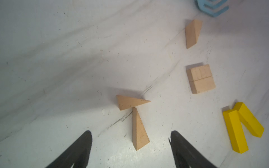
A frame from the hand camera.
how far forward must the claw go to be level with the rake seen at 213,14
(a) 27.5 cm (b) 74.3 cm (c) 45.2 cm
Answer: (a) 27.5 cm
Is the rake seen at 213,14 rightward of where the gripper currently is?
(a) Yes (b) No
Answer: (a) Yes
